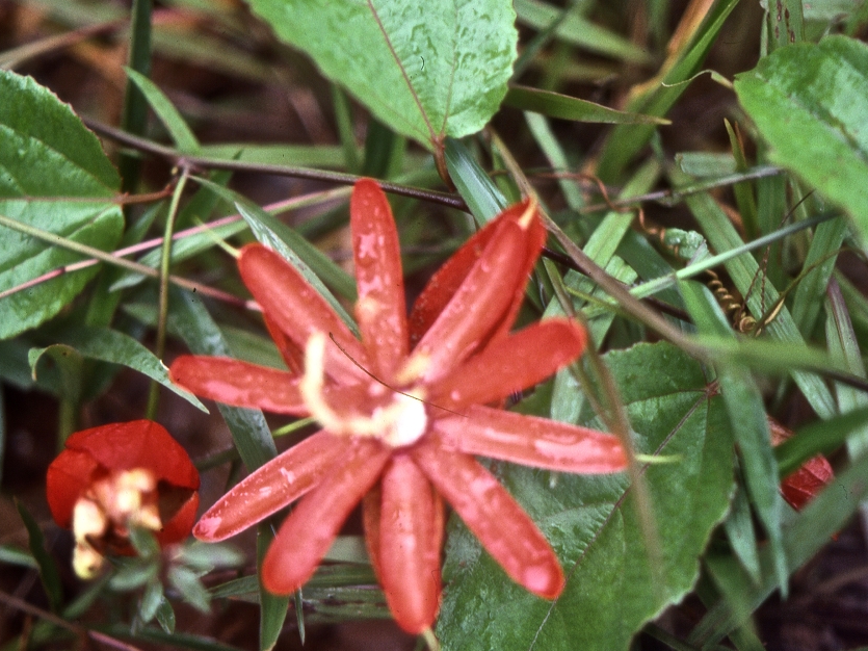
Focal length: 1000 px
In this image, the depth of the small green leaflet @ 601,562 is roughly 16.1 cm.
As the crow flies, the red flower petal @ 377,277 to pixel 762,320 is 7.0 cm.
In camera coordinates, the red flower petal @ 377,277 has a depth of 15.6 cm.
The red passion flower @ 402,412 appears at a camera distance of 15.6 cm.
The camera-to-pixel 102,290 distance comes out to 19.9 cm.
